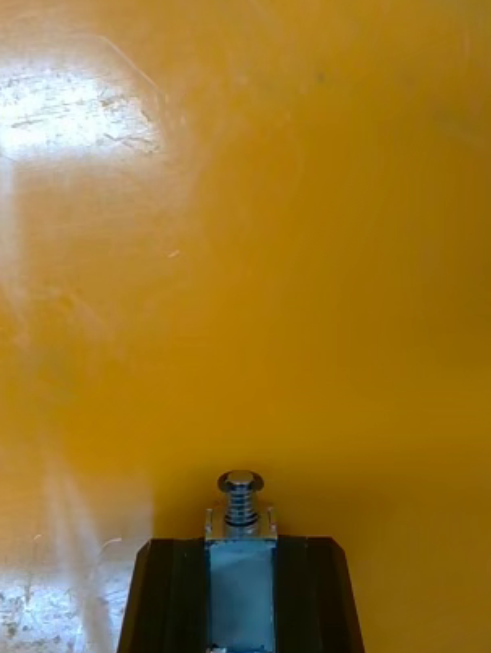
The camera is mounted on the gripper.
The actual distance between the surface at x=250, y=540 and the surface at x=12, y=354 is close to 1.8 inches.
Relative to the camera, the surface at x=250, y=540 sits at a depth of 3.9 inches.
The surface at x=62, y=477 and the surface at x=264, y=493 sit about 1.3 inches from each other.
Measured from the camera, the surface at x=26, y=217 is 3.6 inches away.
The distance from the camera to the surface at x=62, y=477 is 4.2 inches.
Measured from the camera, the surface at x=404, y=569 is 4.4 inches away.
